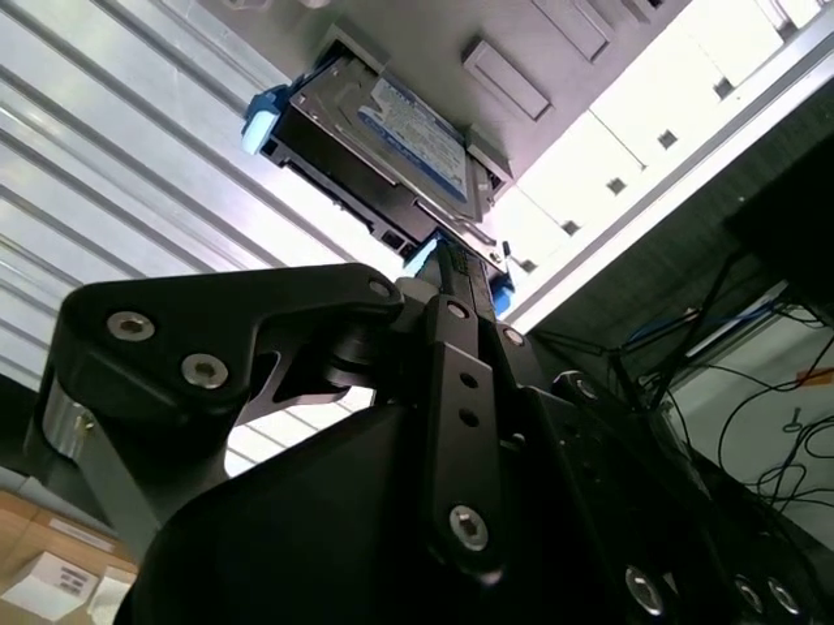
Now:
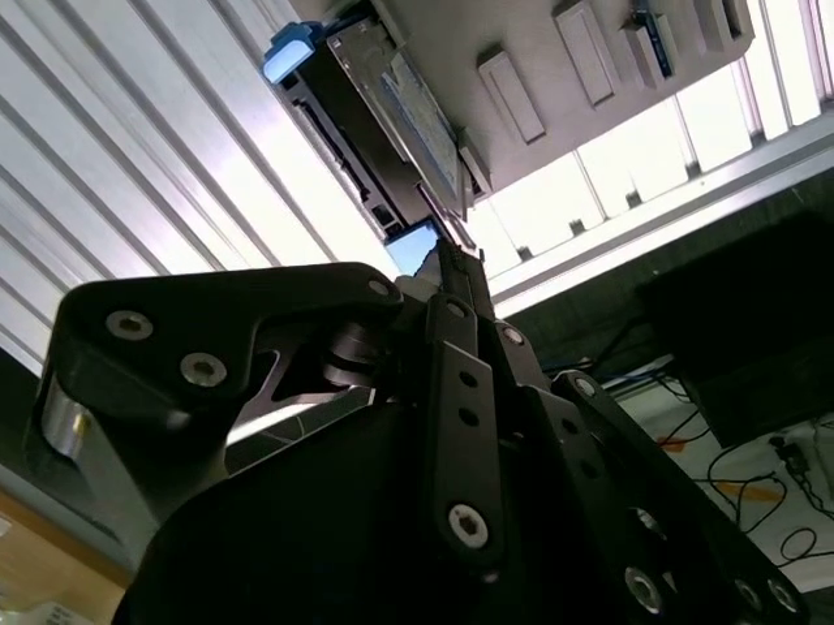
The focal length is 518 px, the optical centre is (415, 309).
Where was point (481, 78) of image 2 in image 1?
[469, 73]
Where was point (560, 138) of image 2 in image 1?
[568, 103]
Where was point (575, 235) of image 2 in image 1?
[616, 193]
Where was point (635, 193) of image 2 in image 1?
[667, 132]
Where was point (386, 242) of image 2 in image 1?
[404, 264]
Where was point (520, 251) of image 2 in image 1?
[565, 227]
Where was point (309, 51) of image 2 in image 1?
[275, 116]
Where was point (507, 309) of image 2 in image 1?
[569, 287]
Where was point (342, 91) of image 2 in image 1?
[318, 140]
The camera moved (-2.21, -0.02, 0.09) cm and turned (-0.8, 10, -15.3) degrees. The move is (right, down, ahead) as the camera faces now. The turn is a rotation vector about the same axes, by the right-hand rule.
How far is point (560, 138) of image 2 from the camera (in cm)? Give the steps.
In image 1: (568, 103)
Lens distortion: small
Corrected for the turn = (568, 103) rotated by (0.8, -10, 15.3) degrees = (522, 138)
Disparity in x = 522 − 560 = -38 px
Pixels from centre = 522 − 415 = 107 px
Depth = (focal length × move right − pixels from centre × move ahead) ÷ disparity = (518 × (-2.21) − 107 × 0.09) ÷ (-38) = (-1144.78 − 9.63) ÷ (-38) = -1154.41 ÷ (-38) = 30.4 cm
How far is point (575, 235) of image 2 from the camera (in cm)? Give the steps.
In image 1: (616, 193)
Lens distortion: small
Corrected for the turn = (616, 193) rotated by (0.8, -10, 15.3) degrees = (542, 235)
Disparity in x = 542 − 575 = -33 px
Pixels from centre = 542 − 415 = 127 px
Depth = (focal length × move right − pixels from centre × move ahead) ÷ disparity = (518 × (-2.21) − 127 × 0.09) ÷ (-33) = (-1144.78 − 11.43) ÷ (-33) = -1156.21 ÷ (-33) = 35.0 cm
